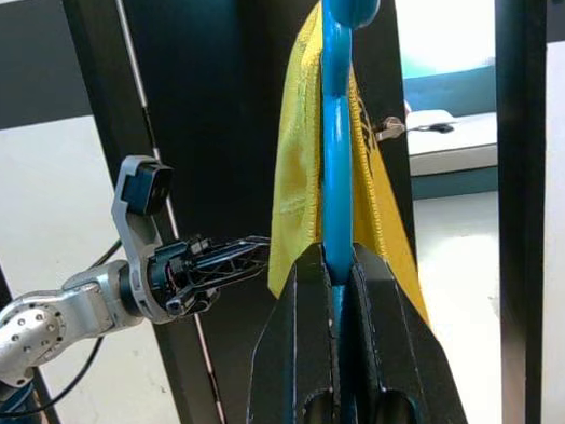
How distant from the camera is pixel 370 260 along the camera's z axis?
0.293ft

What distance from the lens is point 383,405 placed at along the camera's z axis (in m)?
0.064

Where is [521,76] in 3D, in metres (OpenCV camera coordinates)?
(0.439, -0.250, 0.767)

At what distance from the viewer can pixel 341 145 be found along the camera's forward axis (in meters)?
0.092

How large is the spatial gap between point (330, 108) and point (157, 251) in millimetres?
308

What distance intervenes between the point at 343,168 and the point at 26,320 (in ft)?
1.169

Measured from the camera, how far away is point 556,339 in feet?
2.809

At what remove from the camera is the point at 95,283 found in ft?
1.253

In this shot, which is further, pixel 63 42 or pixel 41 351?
pixel 63 42

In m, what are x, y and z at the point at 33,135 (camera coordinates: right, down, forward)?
(-0.498, -0.155, 0.878)

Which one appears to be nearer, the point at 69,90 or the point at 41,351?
the point at 41,351

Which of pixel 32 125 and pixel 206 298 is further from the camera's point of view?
pixel 32 125

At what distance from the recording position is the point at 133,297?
372mm

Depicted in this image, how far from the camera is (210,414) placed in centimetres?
110.4

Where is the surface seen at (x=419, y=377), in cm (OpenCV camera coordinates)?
(2.1, 2.5, 6.6)

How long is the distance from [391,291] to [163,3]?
3.331 ft

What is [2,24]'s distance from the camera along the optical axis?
82.3 centimetres

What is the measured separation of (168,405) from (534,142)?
0.945 m

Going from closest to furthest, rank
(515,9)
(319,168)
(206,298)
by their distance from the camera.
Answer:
1. (319,168)
2. (206,298)
3. (515,9)

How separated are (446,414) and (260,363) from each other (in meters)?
0.028

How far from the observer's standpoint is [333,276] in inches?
3.54

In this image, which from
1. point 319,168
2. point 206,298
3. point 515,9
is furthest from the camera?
point 515,9

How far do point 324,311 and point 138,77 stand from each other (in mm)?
985
